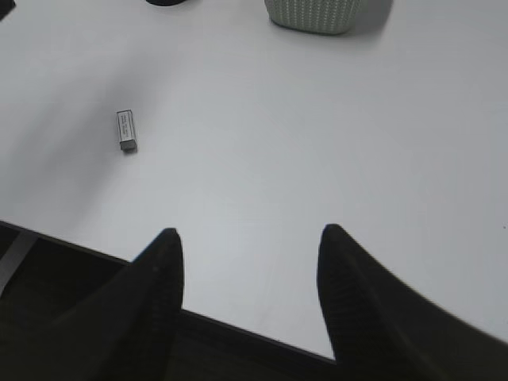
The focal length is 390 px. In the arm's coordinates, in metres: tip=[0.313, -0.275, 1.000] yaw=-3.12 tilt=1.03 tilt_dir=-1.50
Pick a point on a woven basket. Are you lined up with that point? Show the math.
Woven basket: at (316, 16)
Where the gripper would land if lowered vertically: (269, 368)
Gap right in the image ≈ 0.077 m
Gap up in the image ≈ 0.397 m
Image right, in the arm's axes = (cos(yaw), sin(yaw)) = (cos(-3.12), sin(-3.12)) = (-1.000, -0.022)
Image up, in the arm's axes = (-sin(yaw), cos(yaw)) = (0.022, -1.000)
Move = gap right * image right + gap up * image up = 0.077 * (-1.000, -0.022) + 0.397 * (0.022, -1.000) = (-0.068, -0.399) m
Goal = tip + move = (0.313, -0.275) + (-0.068, -0.399) = (0.245, -0.674) m
Length of the move = sqrt((-0.068)^2 + (-0.399)^2) = 0.405 m
Lined up (within 0.02 m)? 0.405 >= 0.02, so no
